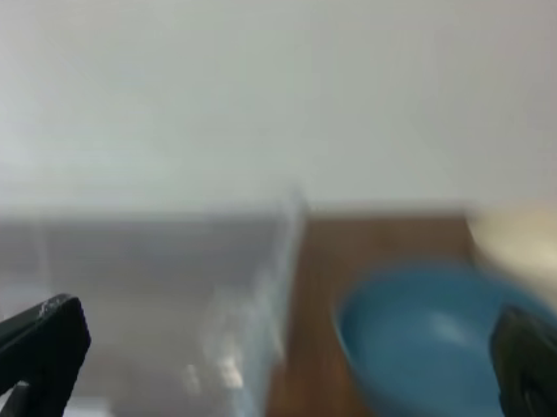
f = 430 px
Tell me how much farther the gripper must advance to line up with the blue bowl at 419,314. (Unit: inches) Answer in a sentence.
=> Along the tool axis, the blue bowl at 419,314 sits beyond the tool tip by 9.1 inches.
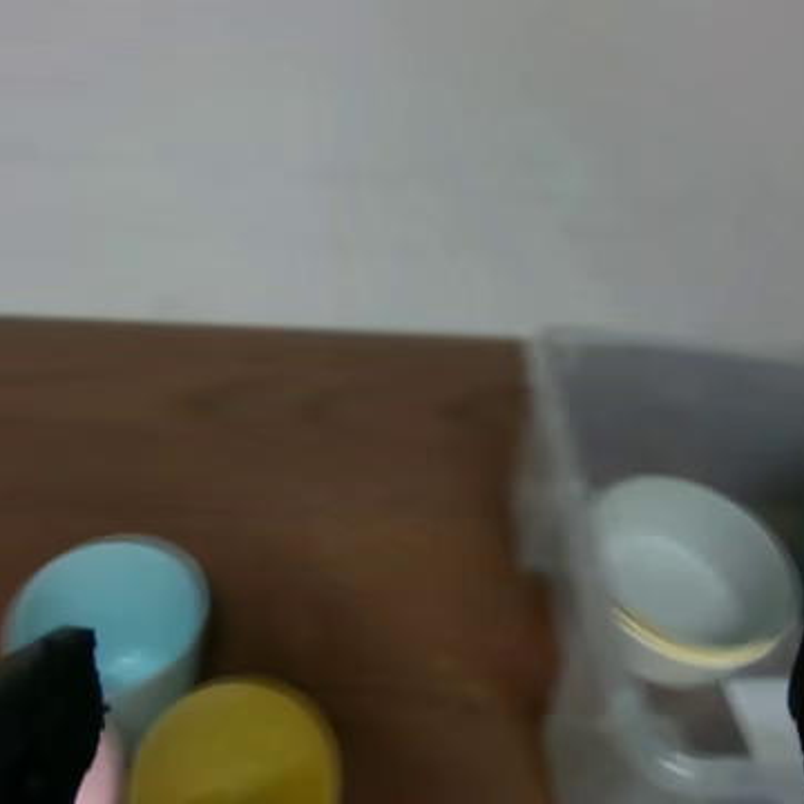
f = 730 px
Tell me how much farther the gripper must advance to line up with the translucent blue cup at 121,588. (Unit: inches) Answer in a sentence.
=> Along the tool axis, the translucent blue cup at 121,588 sits beyond the tool tip by 7.9 inches.
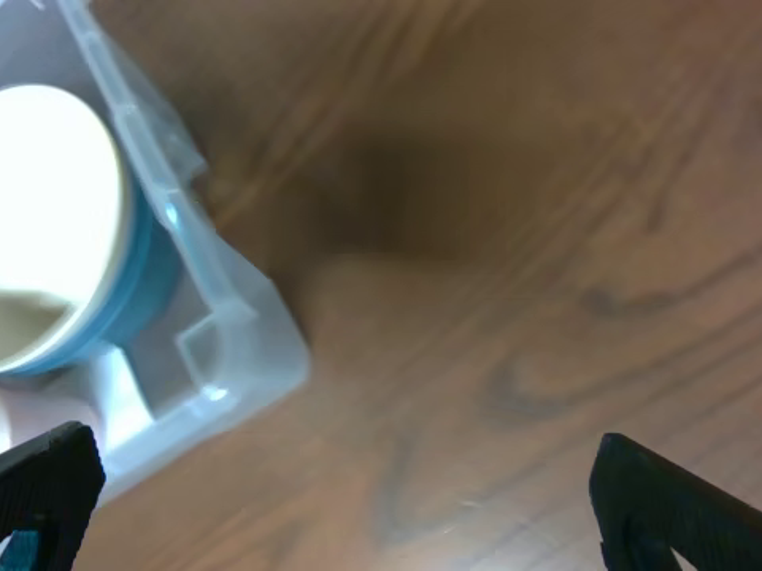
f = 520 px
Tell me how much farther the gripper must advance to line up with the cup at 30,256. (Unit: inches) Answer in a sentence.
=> Along the tool axis, the cup at 30,256 sits beyond the tool tip by 10.0 inches.
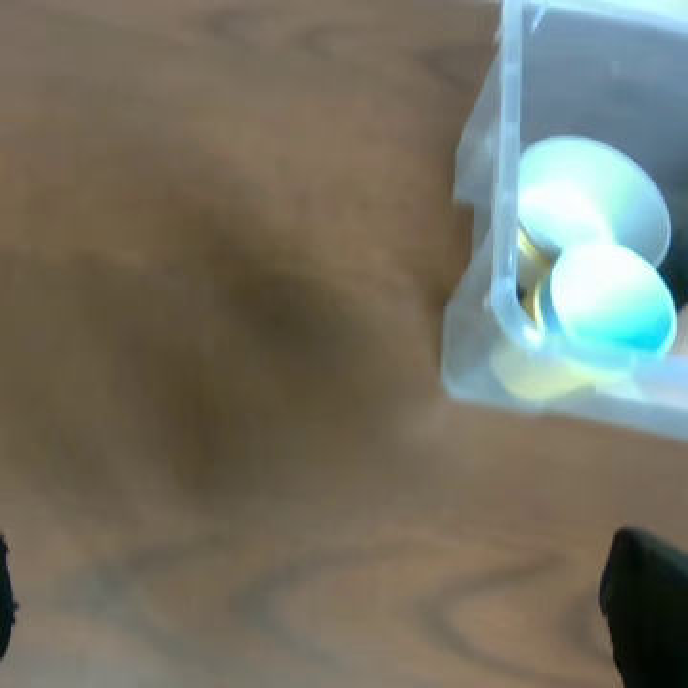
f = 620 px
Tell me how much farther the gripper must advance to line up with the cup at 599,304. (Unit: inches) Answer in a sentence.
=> Along the tool axis, the cup at 599,304 sits beyond the tool tip by 10.4 inches.
